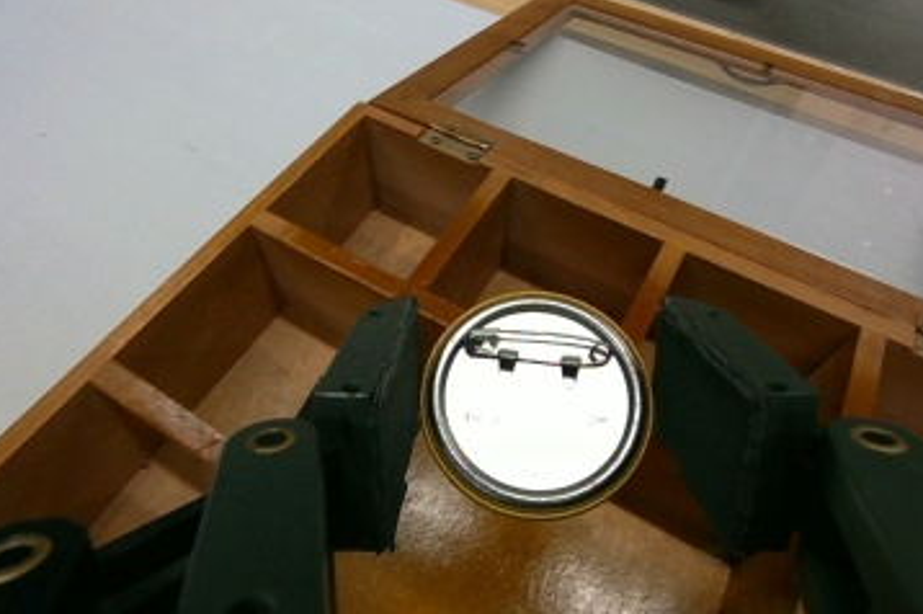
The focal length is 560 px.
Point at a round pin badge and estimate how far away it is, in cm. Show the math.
Pixel: (537, 403)
Opposite edges: (424, 405), (650, 405)
Size in the image = 650 − 424 = 226 px
Actual size ≈ 3.6 cm
Distance = focal length × actual size ÷ size in the image = 560 × 3.6 ÷ 226 = 8.9 cm
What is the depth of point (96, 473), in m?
0.169
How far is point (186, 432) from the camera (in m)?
0.145
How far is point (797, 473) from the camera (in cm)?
6.8
